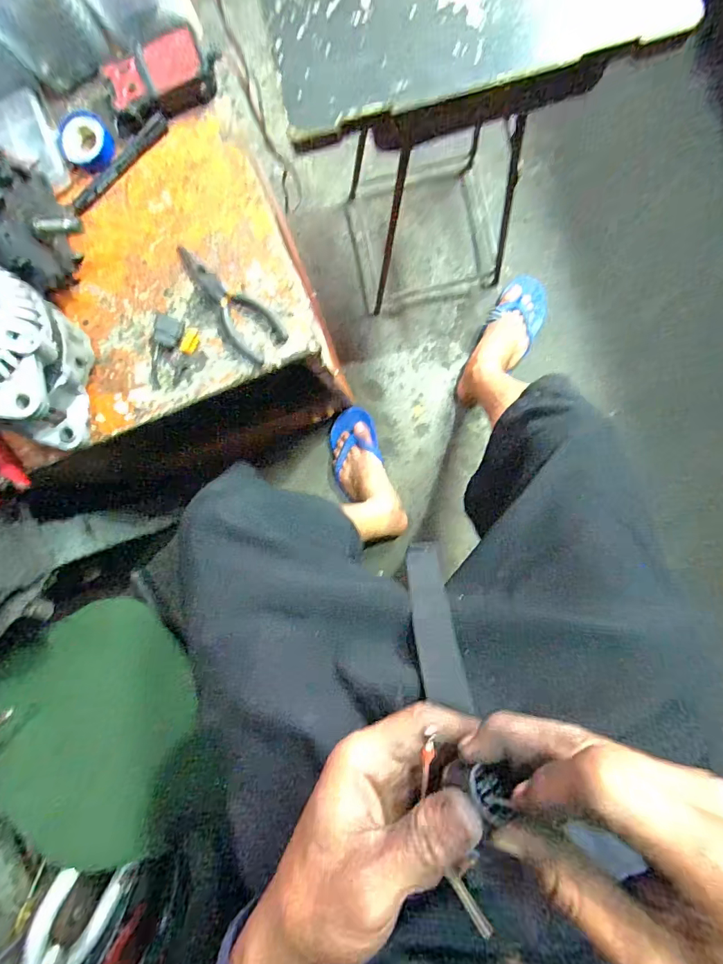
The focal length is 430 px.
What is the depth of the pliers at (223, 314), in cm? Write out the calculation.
Opposite edges: (179, 247), (280, 345)
True size across the view ≈ 15.0 cm
Apparent size = √((280 − 179)² + (345 − 247)²) = 141 px
Depth = focal length × true size ÷ apparent size = 430 × 15.0 ÷ 141 = 45.7 cm
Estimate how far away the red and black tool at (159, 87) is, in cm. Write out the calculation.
Opposite edges: (110, 98), (215, 54)
True size across the view ≈ 11.6 cm
Apparent size = √((215 − 110)² + (98 − 54)²) = 114 px
Depth = focal length × true size ÷ apparent size = 430 × 11.6 ÷ 114 = 43.8 cm
